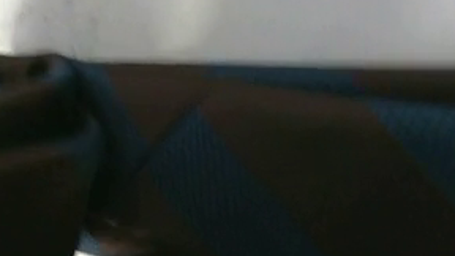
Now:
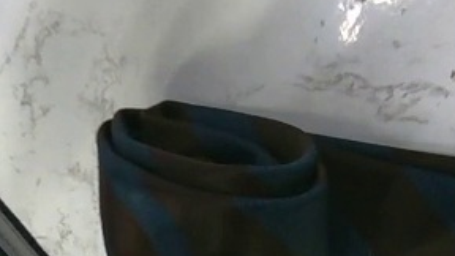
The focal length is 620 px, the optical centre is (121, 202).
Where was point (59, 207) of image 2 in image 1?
out of view
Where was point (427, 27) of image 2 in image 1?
out of view
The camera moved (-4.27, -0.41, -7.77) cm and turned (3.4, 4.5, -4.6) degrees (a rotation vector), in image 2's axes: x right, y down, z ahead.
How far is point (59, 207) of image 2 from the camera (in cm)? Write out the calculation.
In image 1: out of view, so can't triangulate
Depth by eye ≈ 26.6 cm
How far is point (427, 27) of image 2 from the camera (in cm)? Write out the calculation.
In image 1: out of view, so can't triangulate
Depth by eye ≈ 15.3 cm
